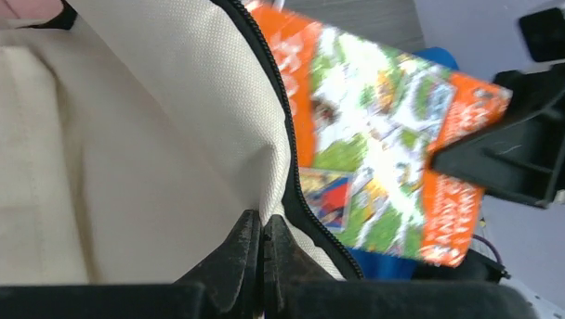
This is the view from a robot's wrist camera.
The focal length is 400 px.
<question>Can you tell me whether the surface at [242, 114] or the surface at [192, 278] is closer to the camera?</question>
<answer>surface at [192, 278]</answer>
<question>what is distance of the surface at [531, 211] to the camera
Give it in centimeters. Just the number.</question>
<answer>74.6</answer>
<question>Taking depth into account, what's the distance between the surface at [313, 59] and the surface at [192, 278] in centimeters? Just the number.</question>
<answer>17.6</answer>
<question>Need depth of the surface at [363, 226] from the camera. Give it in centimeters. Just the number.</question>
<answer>24.6</answer>
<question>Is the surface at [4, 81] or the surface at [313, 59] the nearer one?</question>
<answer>surface at [313, 59]</answer>
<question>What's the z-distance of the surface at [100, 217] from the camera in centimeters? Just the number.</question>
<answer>26.9</answer>
